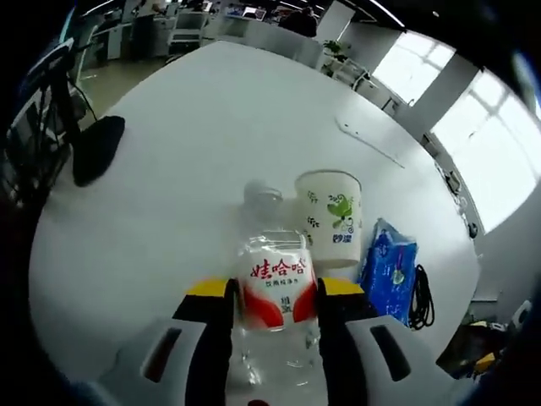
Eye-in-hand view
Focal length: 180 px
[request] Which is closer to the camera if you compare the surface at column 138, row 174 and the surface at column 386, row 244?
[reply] The surface at column 138, row 174.
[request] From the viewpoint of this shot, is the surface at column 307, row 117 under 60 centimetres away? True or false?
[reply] True.
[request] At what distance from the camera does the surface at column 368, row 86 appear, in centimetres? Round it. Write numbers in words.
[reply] Two hundred forty-seven centimetres.
